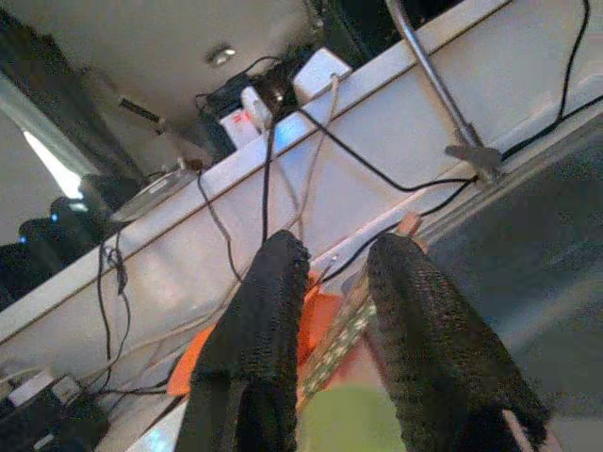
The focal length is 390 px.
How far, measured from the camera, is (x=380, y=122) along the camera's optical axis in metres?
0.562

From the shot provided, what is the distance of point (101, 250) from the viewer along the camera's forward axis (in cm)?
54.6

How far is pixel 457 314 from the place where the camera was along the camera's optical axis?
6.8cm

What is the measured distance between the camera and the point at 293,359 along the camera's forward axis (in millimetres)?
68

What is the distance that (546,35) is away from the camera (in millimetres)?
559

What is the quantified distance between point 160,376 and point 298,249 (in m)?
0.573

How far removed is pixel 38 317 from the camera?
583 mm

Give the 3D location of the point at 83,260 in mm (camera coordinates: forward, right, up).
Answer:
(557, -325, -49)

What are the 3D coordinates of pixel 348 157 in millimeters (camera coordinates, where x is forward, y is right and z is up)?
(564, 64, 102)

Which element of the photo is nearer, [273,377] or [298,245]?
[273,377]

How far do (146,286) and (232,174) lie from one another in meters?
0.219

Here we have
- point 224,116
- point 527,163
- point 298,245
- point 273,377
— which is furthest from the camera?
point 224,116

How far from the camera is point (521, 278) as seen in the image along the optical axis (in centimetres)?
48.7

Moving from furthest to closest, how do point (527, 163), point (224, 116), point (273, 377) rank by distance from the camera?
1. point (224, 116)
2. point (527, 163)
3. point (273, 377)

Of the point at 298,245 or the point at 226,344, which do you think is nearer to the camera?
the point at 226,344

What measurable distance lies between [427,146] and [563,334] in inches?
11.89

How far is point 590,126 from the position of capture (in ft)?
1.619

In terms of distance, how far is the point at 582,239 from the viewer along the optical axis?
48.4 cm

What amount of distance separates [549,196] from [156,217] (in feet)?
1.736

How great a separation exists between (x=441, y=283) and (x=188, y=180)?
50.2cm

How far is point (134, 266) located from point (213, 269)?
0.398 feet

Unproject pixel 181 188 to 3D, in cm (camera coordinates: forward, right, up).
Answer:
(53.8, -17.5, 5.4)

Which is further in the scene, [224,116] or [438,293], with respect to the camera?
[224,116]
